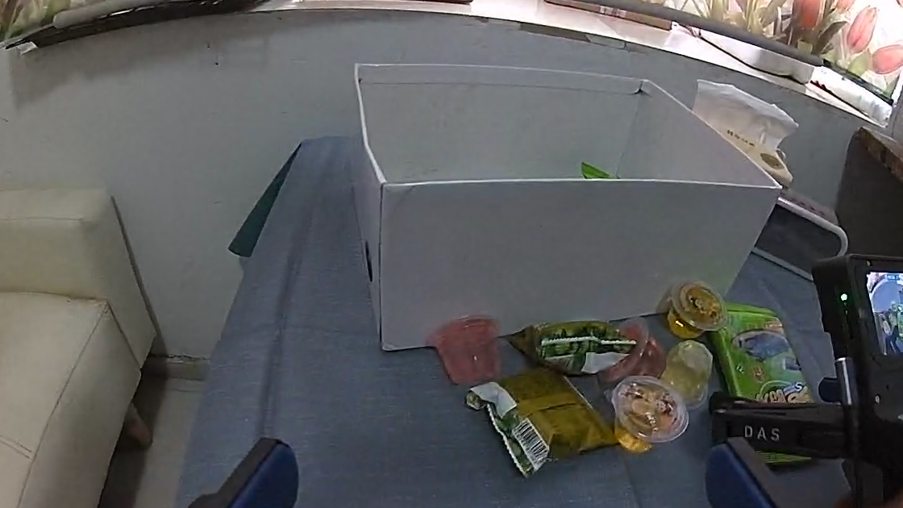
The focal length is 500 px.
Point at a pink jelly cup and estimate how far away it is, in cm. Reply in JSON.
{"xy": [467, 343], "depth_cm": 29.0}
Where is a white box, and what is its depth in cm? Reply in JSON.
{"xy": [480, 215], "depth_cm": 25.7}
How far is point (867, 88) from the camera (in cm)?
64.3
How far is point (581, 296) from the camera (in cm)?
33.1
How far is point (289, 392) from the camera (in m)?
0.271
